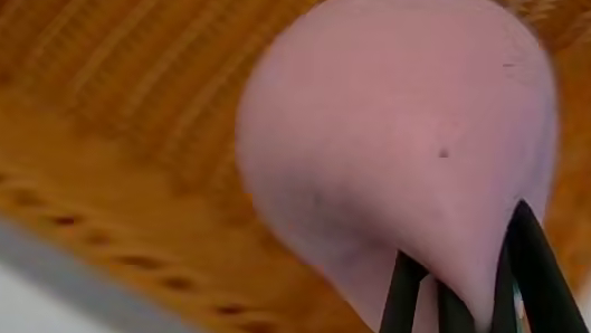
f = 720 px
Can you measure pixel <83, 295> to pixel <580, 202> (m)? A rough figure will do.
Straight line: 0.19 m.
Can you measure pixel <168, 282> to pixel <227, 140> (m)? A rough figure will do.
Straight line: 0.11 m.
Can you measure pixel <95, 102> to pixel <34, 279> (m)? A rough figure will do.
Straight line: 0.08 m.
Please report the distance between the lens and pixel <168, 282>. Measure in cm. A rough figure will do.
20 cm from the camera.
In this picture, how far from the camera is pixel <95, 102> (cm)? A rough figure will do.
Looks like 31 cm.
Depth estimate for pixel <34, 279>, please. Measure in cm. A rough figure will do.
That's 29 cm.
